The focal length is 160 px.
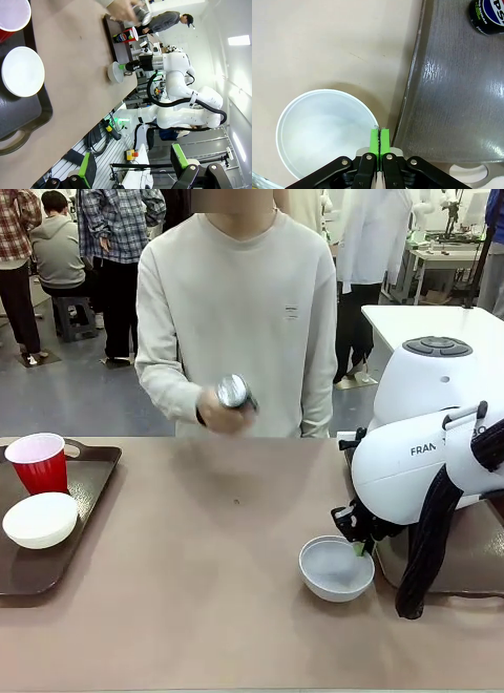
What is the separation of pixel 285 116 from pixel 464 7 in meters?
0.249

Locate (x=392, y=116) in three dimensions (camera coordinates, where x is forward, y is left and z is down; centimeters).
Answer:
(19.3, -1.8, 2.7)

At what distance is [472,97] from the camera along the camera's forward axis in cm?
18.0

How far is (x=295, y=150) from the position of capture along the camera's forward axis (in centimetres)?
16.5

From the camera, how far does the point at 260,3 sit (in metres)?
0.155

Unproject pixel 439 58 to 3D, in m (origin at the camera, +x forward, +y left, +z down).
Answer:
(0.170, -0.071, -0.042)

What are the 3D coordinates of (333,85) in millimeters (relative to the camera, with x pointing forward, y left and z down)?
(184, 54, -11)

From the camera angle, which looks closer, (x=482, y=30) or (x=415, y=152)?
(x=482, y=30)

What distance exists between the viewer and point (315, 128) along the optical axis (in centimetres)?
17.6

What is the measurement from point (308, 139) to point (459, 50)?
212 mm

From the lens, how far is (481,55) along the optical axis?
0.547 feet

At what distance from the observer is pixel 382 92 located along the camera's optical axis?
0.185 metres

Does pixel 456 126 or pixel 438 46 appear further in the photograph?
pixel 456 126

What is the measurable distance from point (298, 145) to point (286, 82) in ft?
0.277

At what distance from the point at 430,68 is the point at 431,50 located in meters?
0.021

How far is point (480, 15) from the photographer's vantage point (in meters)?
0.130

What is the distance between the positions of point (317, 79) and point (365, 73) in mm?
60

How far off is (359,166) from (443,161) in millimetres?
167

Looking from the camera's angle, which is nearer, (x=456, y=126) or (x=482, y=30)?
(x=482, y=30)

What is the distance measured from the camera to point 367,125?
0.175 metres

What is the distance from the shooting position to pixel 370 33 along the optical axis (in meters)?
0.169
